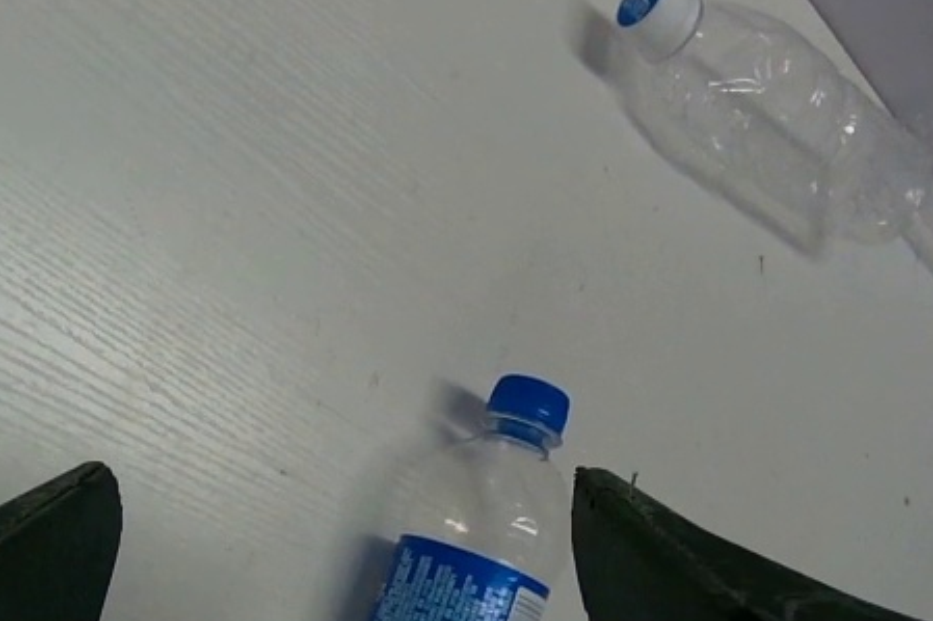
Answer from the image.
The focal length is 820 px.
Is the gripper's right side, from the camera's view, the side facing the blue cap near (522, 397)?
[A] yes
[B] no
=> [A]
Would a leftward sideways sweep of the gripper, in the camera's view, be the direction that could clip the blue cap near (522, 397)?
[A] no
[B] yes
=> [A]
